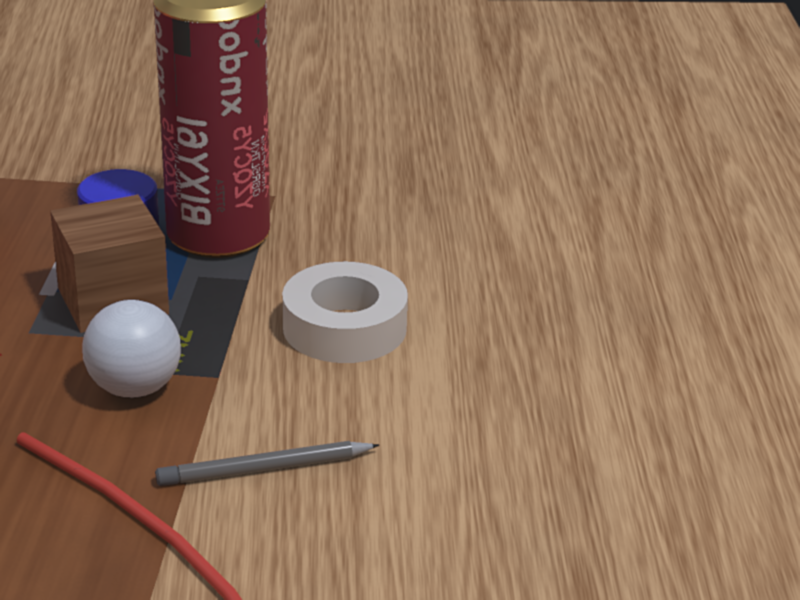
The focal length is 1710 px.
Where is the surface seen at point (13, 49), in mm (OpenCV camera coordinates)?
(-241, -156, 1065)

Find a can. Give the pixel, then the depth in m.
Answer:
(214,123), 0.815 m

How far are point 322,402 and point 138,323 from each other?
0.089 meters

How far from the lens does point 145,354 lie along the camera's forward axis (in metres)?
0.733

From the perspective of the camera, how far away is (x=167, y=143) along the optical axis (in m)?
0.833

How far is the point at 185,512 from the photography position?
69.3 cm

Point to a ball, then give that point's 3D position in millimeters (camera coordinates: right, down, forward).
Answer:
(131, 348), at (-115, 21, 731)

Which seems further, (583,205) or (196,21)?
(583,205)

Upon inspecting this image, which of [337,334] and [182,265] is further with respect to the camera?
[182,265]

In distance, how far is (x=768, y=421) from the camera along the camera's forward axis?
2.478 ft

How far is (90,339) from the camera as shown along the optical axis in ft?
2.422

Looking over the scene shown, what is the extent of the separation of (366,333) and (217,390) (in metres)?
0.072

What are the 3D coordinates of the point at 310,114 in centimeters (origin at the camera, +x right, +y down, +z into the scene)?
(-5.2, -10.9, 99.9)

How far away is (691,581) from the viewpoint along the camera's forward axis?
2.183 feet

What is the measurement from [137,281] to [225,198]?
0.068 meters

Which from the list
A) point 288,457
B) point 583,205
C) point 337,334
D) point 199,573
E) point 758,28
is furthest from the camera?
point 758,28

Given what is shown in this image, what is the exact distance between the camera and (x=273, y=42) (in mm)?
1084

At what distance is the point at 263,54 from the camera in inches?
32.13

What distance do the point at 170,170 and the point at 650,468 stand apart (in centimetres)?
28.2
